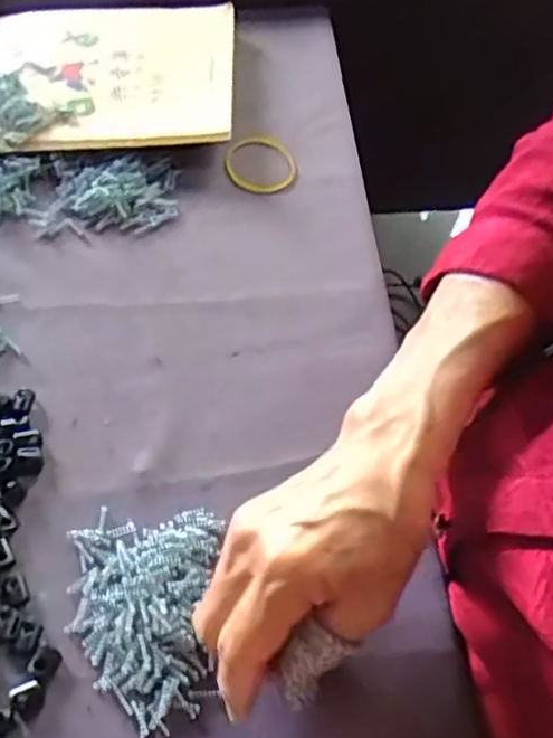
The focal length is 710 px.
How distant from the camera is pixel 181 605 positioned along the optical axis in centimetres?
32.4

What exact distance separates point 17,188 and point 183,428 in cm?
20.9

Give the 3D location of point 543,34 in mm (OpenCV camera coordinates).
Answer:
(234, -297, 699)

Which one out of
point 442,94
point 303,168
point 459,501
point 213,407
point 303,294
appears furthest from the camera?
point 442,94

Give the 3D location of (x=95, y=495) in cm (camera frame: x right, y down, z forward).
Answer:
(-9.5, 6.6, 35.8)

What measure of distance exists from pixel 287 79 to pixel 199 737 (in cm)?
45.5

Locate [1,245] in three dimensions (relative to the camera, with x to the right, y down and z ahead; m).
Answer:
(-0.176, -0.078, 0.441)

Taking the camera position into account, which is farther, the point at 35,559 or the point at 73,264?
the point at 73,264

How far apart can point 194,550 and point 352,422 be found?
0.328 ft

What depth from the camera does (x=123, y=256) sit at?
44.6cm

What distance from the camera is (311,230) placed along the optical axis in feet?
1.52

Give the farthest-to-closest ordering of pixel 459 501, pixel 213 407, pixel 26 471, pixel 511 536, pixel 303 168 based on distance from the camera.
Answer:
pixel 303 168 > pixel 213 407 > pixel 26 471 > pixel 459 501 > pixel 511 536

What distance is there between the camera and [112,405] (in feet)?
1.27

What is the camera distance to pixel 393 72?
2.173 ft

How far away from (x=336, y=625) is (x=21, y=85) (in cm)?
42.4

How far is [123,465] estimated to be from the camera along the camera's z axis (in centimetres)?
36.8

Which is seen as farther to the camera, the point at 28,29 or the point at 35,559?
the point at 28,29

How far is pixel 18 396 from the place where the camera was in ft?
1.25

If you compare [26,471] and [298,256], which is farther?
[298,256]

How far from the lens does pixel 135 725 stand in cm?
30.0

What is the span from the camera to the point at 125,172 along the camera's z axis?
0.47 meters

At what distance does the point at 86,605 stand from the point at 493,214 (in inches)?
10.51

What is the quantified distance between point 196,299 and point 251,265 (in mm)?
42
